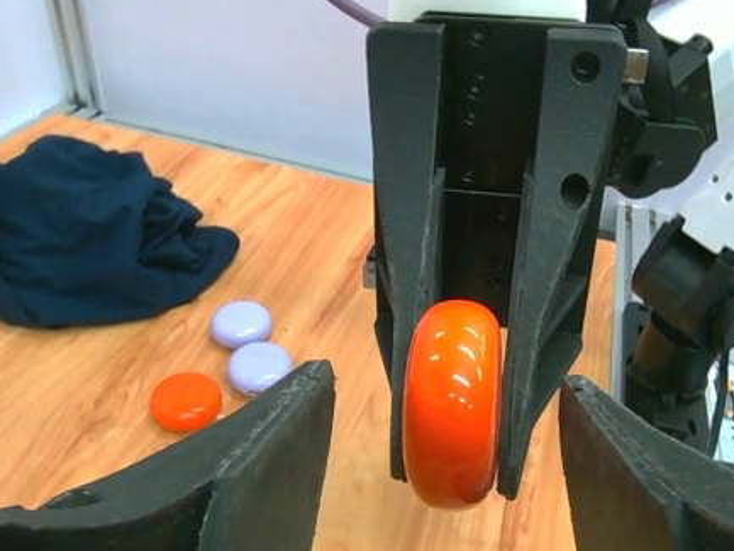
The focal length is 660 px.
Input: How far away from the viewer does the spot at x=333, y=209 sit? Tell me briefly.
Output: 0.743 meters from the camera.
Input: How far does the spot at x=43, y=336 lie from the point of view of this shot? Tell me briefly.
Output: Close to 0.558 meters.
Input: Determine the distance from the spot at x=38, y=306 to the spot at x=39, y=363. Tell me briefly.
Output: My estimate is 0.048 meters.
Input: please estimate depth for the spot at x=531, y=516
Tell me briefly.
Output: I'd estimate 0.441 meters.
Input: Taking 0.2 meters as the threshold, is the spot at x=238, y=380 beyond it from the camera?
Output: yes
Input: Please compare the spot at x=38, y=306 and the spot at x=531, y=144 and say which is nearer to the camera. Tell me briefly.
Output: That's the spot at x=531, y=144.
